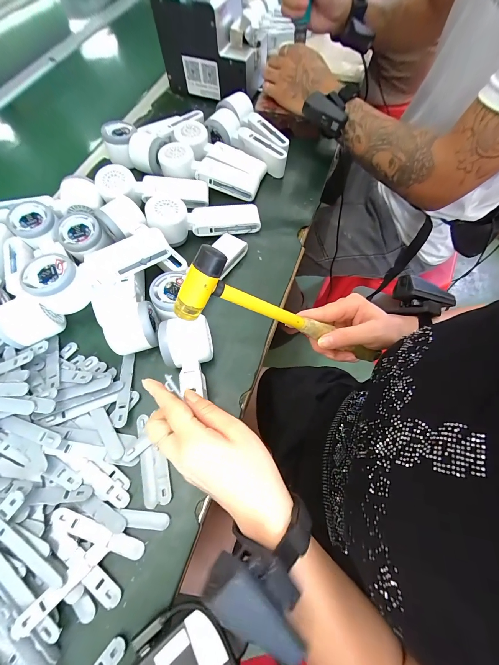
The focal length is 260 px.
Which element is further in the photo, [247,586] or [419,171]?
[419,171]

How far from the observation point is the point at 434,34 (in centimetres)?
63.7

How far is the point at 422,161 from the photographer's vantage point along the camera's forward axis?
1.225 ft

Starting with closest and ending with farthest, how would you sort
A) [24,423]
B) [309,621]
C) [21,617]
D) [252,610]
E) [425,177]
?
[252,610] → [309,621] → [21,617] → [24,423] → [425,177]

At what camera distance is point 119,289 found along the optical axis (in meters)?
0.347

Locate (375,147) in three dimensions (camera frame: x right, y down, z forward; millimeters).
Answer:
(197, -289, 403)

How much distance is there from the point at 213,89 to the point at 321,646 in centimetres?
84.7

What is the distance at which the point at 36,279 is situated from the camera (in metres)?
0.310

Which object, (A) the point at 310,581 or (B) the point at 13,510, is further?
(B) the point at 13,510

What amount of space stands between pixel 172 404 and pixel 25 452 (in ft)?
0.644

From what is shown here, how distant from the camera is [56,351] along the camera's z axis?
34.9cm

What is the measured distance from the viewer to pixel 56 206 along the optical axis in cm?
41.2

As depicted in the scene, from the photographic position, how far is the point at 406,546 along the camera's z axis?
161 millimetres

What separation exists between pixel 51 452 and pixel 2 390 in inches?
3.73

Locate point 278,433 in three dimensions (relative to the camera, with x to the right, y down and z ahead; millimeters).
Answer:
(51, 169, 447)

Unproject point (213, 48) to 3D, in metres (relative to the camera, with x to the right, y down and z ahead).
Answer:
(-0.066, -0.541, 0.497)

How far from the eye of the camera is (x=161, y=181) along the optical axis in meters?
0.433

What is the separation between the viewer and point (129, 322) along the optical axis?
0.340m

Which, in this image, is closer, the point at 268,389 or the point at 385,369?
the point at 385,369

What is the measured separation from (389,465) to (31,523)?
1.088 feet

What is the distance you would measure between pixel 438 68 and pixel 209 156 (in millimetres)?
390

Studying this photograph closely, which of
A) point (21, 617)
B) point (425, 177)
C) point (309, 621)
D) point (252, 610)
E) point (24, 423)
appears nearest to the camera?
point (252, 610)

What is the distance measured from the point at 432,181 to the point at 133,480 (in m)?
0.552
